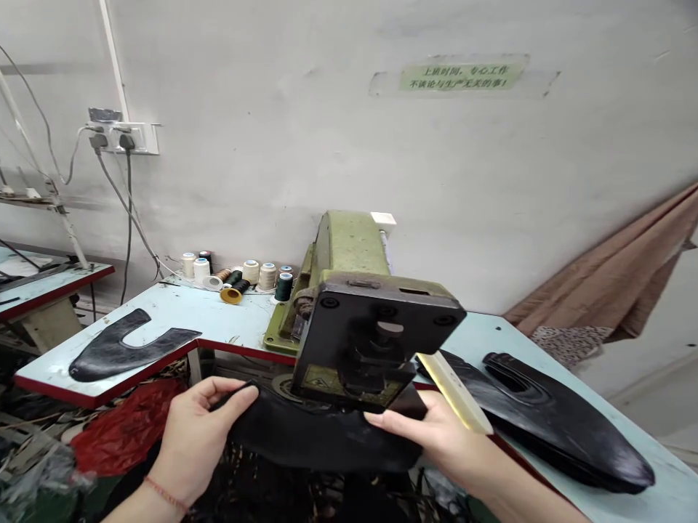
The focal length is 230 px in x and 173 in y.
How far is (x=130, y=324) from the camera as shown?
0.396 metres

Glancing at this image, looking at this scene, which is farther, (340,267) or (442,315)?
(340,267)

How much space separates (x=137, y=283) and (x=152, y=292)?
266 mm

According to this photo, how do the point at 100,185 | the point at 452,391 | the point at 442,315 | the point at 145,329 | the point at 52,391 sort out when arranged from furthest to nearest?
the point at 100,185
the point at 145,329
the point at 52,391
the point at 452,391
the point at 442,315

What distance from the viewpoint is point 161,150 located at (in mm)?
468

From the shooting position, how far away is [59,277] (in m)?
0.431

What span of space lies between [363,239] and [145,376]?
499mm

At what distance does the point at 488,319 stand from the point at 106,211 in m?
1.266

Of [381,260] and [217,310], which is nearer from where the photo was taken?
[381,260]

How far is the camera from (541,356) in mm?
717

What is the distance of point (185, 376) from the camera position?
83.9 centimetres

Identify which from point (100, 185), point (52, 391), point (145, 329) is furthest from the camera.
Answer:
point (100, 185)

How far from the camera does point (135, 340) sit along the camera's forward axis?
36.1cm

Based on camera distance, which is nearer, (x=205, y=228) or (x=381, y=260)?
(x=381, y=260)

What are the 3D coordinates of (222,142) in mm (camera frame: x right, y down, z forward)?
(-297, -395, 490)

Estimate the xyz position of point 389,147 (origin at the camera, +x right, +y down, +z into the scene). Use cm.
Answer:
(7.7, -32.0, 53.9)

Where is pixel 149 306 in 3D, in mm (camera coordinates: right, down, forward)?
(-508, 164, 468)

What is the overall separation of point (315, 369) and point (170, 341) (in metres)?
0.417

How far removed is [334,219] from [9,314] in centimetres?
80.7

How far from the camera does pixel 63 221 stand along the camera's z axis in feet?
1.360

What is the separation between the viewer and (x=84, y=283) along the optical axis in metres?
0.493

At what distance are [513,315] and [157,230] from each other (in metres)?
1.139

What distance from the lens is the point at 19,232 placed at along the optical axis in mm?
534
